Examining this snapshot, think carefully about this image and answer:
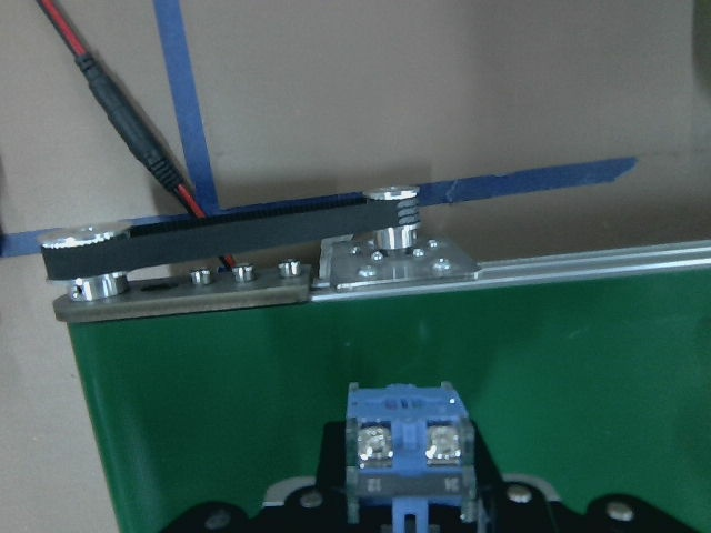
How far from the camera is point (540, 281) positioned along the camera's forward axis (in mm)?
163

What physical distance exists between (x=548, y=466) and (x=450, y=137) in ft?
0.439

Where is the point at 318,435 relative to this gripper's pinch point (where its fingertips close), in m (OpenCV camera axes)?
(-0.026, -0.001, 0.013)

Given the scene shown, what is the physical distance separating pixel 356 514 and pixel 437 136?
158 mm

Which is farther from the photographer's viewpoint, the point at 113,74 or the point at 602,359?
the point at 113,74

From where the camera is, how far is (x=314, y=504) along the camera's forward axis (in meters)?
0.112

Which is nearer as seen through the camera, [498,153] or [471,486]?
[471,486]

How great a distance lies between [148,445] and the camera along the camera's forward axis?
0.562 feet

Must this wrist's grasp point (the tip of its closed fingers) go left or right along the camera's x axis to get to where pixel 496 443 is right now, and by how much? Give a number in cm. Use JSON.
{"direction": "right", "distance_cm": 3.5}

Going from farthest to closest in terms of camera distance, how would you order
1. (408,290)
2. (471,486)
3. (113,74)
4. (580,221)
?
(580,221), (113,74), (408,290), (471,486)

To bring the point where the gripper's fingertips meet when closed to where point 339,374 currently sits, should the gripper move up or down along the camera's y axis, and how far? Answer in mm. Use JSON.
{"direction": "up", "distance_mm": 23}

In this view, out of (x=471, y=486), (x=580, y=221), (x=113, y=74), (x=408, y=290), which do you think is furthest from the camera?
(x=580, y=221)

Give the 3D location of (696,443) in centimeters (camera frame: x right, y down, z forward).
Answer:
(12.0, 6.2, 18.2)

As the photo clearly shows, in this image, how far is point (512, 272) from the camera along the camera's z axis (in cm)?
16.7

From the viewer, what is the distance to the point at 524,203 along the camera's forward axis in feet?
0.746

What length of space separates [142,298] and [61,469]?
0.500 feet

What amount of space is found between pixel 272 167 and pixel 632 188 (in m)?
0.158

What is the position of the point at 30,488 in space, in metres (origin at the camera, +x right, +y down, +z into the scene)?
(-0.163, 0.109, 0.255)

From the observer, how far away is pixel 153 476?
0.572 ft

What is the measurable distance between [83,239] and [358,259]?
0.087 meters

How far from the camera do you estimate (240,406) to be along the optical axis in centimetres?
16.9

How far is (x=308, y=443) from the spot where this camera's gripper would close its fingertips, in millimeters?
32

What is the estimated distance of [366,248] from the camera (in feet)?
0.625

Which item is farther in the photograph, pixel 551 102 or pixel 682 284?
pixel 551 102

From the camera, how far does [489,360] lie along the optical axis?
16.9 centimetres

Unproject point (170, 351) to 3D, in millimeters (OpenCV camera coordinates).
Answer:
(-59, 26, 163)

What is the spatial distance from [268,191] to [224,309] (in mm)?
76
